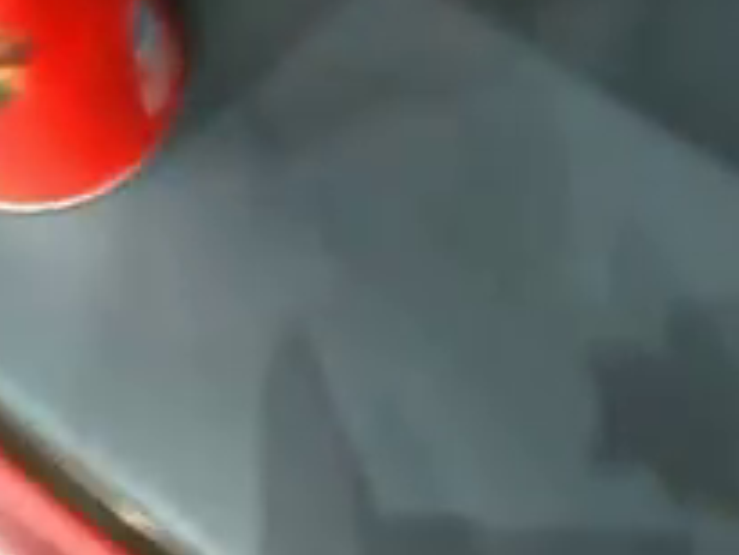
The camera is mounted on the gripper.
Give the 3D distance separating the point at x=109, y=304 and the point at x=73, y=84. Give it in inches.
2.1 in
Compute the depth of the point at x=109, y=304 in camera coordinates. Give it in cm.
27.0 cm
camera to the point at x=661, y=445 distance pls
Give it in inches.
10.3 in
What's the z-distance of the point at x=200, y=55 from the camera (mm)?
294 mm
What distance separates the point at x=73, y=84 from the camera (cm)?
24.1 cm
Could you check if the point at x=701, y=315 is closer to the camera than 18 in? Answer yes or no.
Yes
